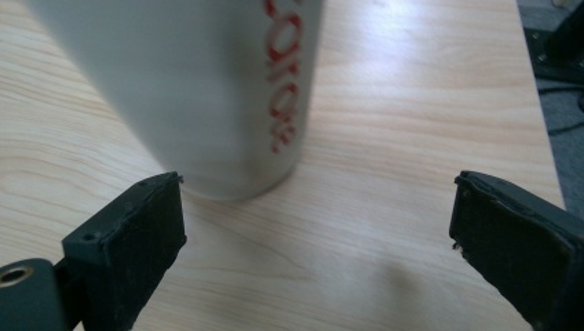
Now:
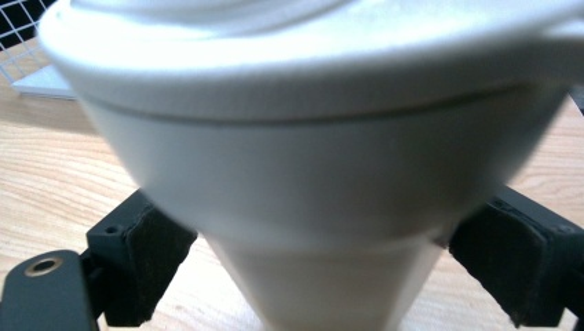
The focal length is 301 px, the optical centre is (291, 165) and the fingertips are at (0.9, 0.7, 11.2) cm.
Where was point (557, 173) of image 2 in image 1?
[472, 43]
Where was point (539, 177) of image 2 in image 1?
[456, 46]
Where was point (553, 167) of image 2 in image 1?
[469, 38]
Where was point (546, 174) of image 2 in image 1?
[462, 44]
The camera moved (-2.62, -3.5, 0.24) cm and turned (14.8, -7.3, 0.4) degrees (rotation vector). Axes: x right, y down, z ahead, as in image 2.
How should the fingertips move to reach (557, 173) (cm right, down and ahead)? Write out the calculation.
Match in image 1: (472, 43)
Lens distortion: small
Corrected for the turn = (472, 43) rotated by (-14.8, 7.3, -0.4) degrees = (513, 119)
Shift in y = 119 - 173 = -54 px
Pixels from centre = 119 - 165 = -46 px
Depth = (focal length · move down - pixels from centre · move ahead) / shift = (301 · (-3.5) - (-46) · 0.24) / (-54) = (-1053.5 - (-11.04)) / (-54) = -1042.46 / (-54) = 19.3 cm
Right of the camera ≈ 17.3 cm
Down from the camera ≈ 0.5 cm
From the fingertips = (right, down, depth) - fingertips = (17.3, 0.5, 19.3) - (0.9, 0.7, 11.2) = (16.4, -0.2, 8.1) cm
If I closed now, would that point be between the fingertips? no
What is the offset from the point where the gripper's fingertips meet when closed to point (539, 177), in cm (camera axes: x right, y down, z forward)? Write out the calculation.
Match in image 1: (456, 46)
Lens distortion: small
Corrected for the turn = (456, 46) rotated by (-14.8, 7.3, -0.4) degrees = (496, 122)
Shift in y = 122 - 177 = -55 px
Pixels from centre = 122 - 165 = -43 px
Depth = (focal length · move down - pixels from centre · move ahead) / shift = (301 · (-3.5) - (-43) · 0.24) / (-55) = (-1053.5 - (-10.32)) / (-55) = -1043.18 / (-55) = 19.0 cm
Right of the camera ≈ 15.9 cm
Down from the camera ≈ 0.8 cm
From the fingertips = (right, down, depth) - fingertips = (15.9, 0.8, 19.0) - (0.9, 0.7, 11.2) = (15.0, 0.1, 7.8) cm
If I closed now, would that point be between the fingertips? no
